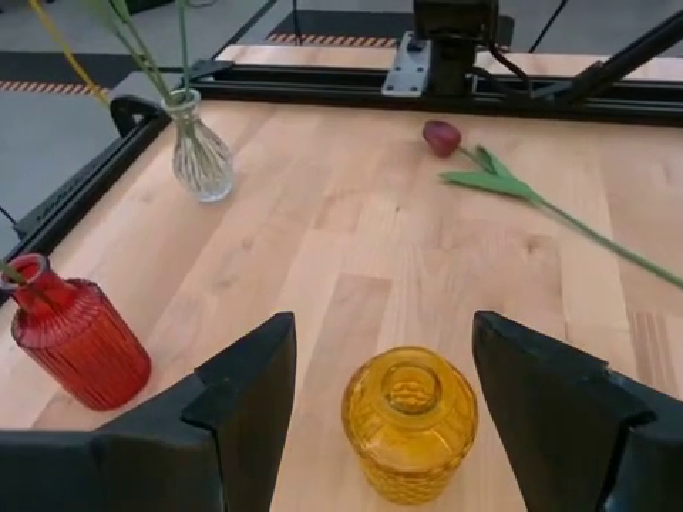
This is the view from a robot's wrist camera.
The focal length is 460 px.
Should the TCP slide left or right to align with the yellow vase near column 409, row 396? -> The lateral correction needed for the yellow vase near column 409, row 396 is to the right.
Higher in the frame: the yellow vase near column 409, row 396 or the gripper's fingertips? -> In the frame, the gripper's fingertips appear higher than the yellow vase near column 409, row 396.
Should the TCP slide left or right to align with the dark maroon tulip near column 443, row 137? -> The lateral correction needed for the dark maroon tulip near column 443, row 137 is to the right.
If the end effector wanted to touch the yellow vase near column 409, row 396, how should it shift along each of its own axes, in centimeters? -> In the end effector's frame, the offset from the fingertips to the yellow vase near column 409, row 396 is 2.3 cm to the right, 8.6 cm down and 9.6 cm forward.
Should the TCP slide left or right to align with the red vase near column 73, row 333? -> The lateral correction needed for the red vase near column 73, row 333 is to the left.
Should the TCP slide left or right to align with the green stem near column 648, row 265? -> The lateral correction needed for the green stem near column 648, row 265 is to the right.
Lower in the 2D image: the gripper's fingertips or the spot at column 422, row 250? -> The gripper's fingertips are lower in the 2D image.
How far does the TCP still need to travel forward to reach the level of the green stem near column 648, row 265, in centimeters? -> The gripper's remaining advance to be level with the green stem near column 648, row 265 is 27.0 cm.
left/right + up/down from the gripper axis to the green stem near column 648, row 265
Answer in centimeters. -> Aligning the claw with the green stem near column 648, row 265 in the tool frame takes 25.1 cm to the right and 8.1 cm down.
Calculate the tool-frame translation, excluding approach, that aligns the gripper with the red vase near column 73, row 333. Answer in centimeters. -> The sideways and vertical offset from the gripper's axis to the red vase near column 73, row 333 is 17.9 cm to the left and 8.6 cm down.
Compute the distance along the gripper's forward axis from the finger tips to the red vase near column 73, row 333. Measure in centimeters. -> The red vase near column 73, row 333 lies ahead of the gripper tips, along the gripper axis, by 15.7 cm.
